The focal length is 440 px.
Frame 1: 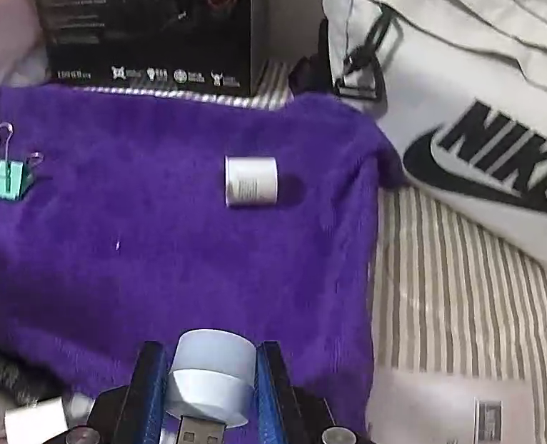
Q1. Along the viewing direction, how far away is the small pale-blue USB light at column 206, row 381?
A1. 10.0 centimeters

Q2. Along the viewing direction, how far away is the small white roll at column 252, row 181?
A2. 26.4 centimeters

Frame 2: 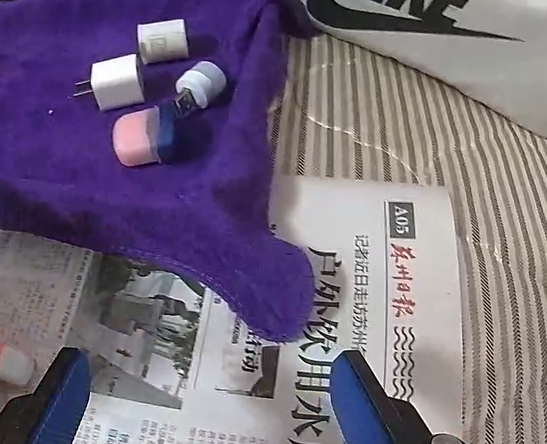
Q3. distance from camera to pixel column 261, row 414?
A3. 16.0 centimeters

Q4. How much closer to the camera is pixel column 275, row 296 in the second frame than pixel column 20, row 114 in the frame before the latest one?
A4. 15.9 centimeters

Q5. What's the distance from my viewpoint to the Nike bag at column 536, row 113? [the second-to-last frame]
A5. 21.3 centimeters

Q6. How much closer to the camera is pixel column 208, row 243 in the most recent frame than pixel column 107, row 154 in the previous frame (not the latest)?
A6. 13.9 centimeters

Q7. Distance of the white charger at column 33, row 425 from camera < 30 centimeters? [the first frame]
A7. yes

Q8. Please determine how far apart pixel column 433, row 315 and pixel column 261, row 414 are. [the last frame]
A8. 8.4 centimeters

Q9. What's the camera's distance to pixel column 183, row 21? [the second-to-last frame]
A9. 34.1 centimeters

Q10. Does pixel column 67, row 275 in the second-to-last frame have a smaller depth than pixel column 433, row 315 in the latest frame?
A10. no

